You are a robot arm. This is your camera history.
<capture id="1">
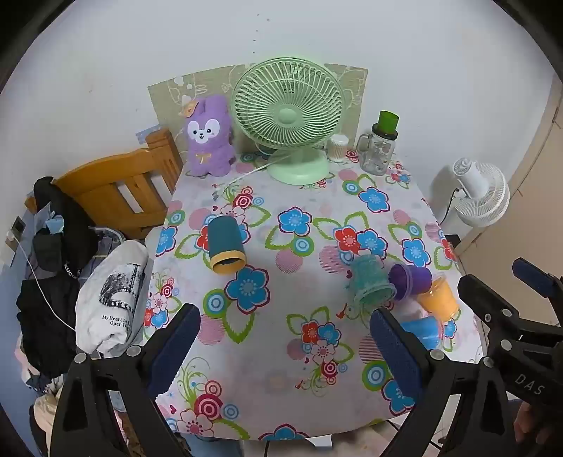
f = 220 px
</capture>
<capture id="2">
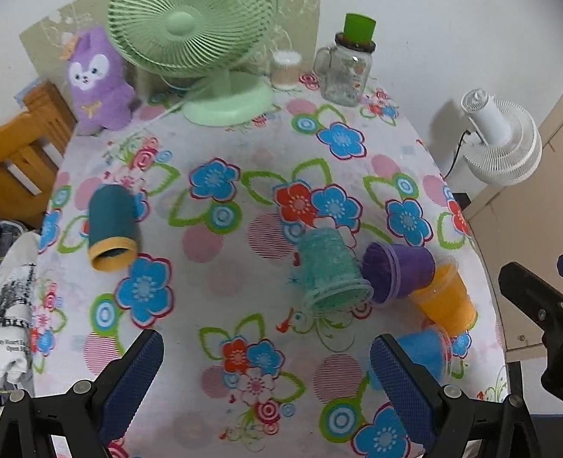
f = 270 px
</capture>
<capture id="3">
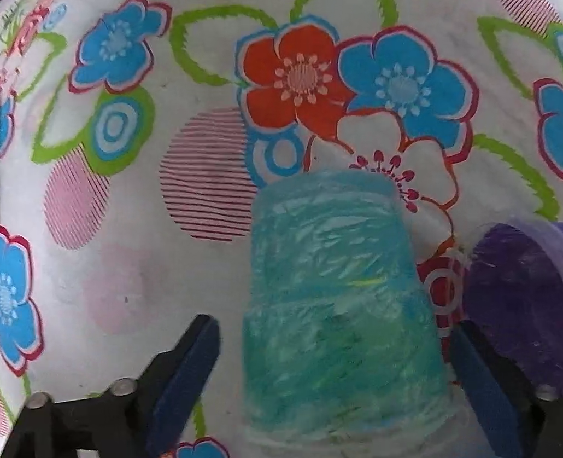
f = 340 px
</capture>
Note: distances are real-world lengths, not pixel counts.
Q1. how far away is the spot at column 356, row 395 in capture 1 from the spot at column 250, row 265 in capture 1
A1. 31.5 centimeters.

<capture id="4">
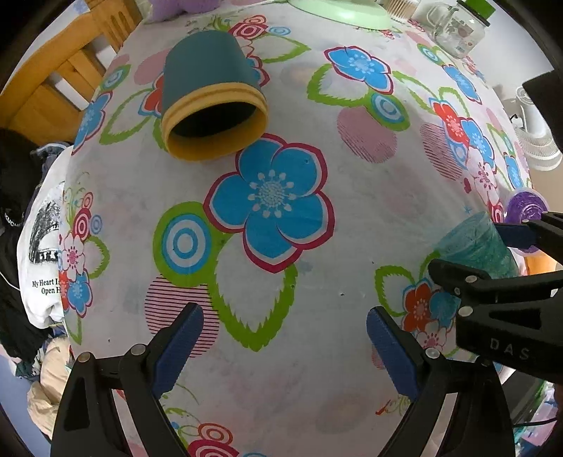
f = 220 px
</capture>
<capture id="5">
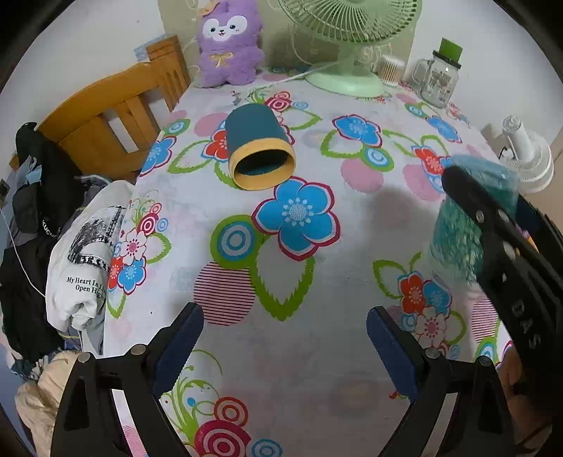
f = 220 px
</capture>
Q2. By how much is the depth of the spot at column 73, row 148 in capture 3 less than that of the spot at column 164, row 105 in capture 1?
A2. 27.7 centimeters.

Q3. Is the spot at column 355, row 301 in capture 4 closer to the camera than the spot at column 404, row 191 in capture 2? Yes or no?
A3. Yes.

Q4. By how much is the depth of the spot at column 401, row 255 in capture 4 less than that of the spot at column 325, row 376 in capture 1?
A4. 16.3 centimeters.

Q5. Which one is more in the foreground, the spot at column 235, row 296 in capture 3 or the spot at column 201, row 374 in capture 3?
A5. The spot at column 201, row 374 in capture 3.

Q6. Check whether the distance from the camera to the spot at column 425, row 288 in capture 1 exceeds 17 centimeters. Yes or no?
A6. Yes.

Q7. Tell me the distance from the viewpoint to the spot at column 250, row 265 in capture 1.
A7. 42.3 centimeters.

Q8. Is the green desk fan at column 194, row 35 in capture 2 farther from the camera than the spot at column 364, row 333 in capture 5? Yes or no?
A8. Yes.

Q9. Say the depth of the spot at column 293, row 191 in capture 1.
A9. 53.1 centimeters.

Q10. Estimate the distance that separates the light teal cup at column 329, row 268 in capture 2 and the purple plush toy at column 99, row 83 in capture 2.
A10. 48.4 centimeters.

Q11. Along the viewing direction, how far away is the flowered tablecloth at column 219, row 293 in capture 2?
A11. 29.6 centimeters.

